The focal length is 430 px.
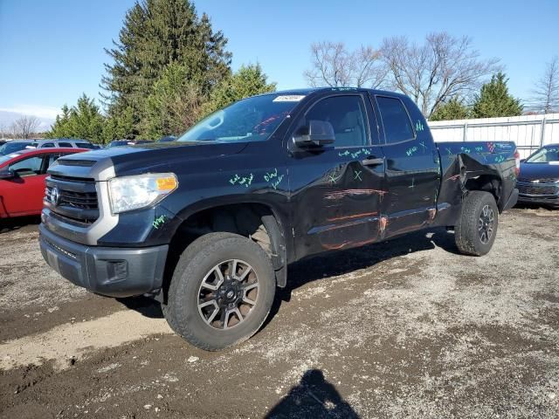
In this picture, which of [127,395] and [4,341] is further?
[4,341]

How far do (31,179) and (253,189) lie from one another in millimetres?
6615

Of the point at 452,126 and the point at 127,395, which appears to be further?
the point at 452,126

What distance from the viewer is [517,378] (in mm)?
2814

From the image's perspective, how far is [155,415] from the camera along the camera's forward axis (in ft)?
8.13

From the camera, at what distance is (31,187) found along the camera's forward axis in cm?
802

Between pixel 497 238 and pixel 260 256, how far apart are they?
5.07 meters

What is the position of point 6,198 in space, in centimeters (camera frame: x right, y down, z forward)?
(-491, -20, 775)

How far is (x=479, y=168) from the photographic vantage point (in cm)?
535

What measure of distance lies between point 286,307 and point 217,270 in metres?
1.20

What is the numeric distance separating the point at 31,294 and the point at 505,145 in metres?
6.08

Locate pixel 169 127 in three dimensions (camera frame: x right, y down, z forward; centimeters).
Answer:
(-639, -476, 2511)

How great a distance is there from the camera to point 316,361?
3059 mm

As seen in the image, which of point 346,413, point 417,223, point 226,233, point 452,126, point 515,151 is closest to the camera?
point 346,413

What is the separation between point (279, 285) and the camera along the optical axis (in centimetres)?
361

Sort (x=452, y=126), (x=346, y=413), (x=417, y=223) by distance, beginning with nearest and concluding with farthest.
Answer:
(x=346, y=413)
(x=417, y=223)
(x=452, y=126)

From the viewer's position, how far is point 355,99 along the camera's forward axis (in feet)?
13.9

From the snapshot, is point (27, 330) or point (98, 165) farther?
point (27, 330)

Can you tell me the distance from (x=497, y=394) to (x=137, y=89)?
1653 inches

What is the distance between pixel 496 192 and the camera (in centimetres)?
588

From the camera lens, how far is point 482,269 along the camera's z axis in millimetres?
5215

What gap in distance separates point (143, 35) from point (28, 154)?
36.0m

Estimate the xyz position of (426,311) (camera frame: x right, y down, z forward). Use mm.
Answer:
(1345, 930, 3938)
